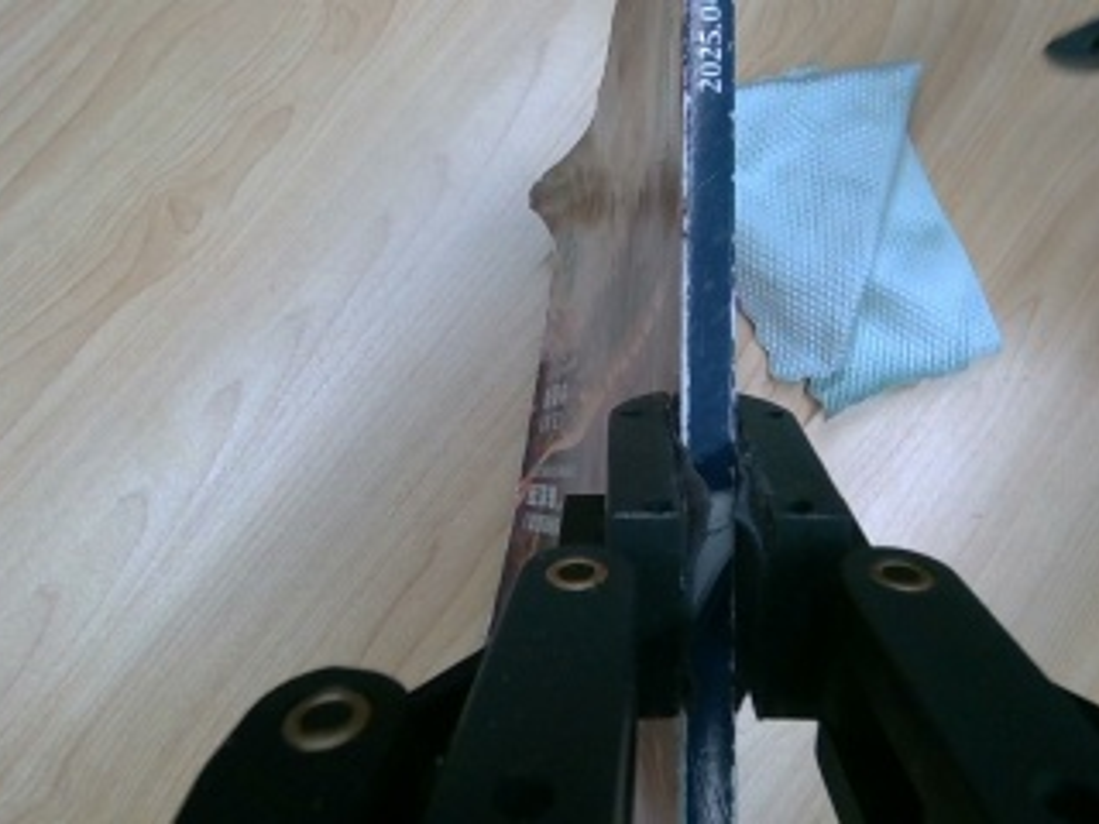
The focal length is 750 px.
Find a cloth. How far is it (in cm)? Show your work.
Position in the image: (860, 300)
Opposite edges: (796, 72), (888, 381)
Size in the image = √((888 − 796)² + (381 − 72)²) = 322 px
Physical size ≈ 13.3 cm
Depth = focal length × physical size ÷ size in the image = 750 × 13.3 ÷ 322 = 31.0 cm
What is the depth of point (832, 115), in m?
0.304
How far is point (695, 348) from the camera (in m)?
0.089
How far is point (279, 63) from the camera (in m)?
0.293
